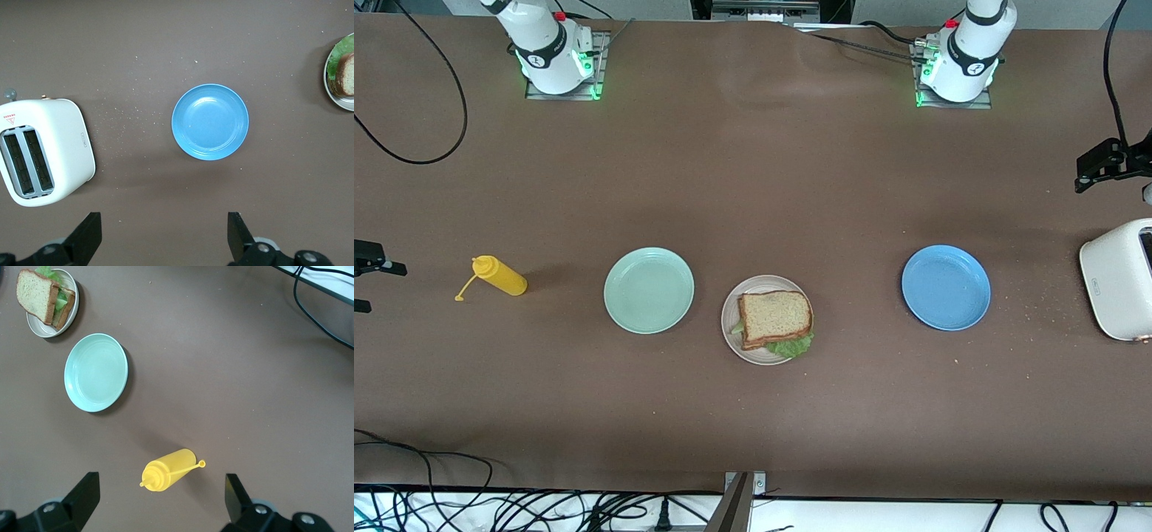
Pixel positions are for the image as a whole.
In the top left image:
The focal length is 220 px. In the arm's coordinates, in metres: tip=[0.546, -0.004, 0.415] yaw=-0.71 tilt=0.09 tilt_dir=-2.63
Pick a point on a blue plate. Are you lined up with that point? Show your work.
Blue plate: at (210, 122)
Going straight down, the gripper lands at: (179, 132)
Gap right in the picture ≈ 0.081 m
Gap up in the picture ≈ 0.021 m
Picture right, in the arm's axes = (cos(yaw), sin(yaw)) = (cos(-0.71), sin(-0.71)) = (0.758, -0.652)
Picture up, in the arm's axes = (-sin(yaw), cos(yaw)) = (0.652, 0.758)
Move = gap right * picture right + gap up * picture up = 0.081 * (0.758, -0.652) + 0.021 * (0.652, 0.758) = (0.075, -0.037) m
Target = tip + move = (0.546, -0.004) + (0.075, -0.037) = (0.621, -0.041) m
Distance to move = sqrt(0.075^2 + (-0.037)^2) = 0.084 m
Lined up (within 0.02 m)? 0.084 >= 0.02, so no
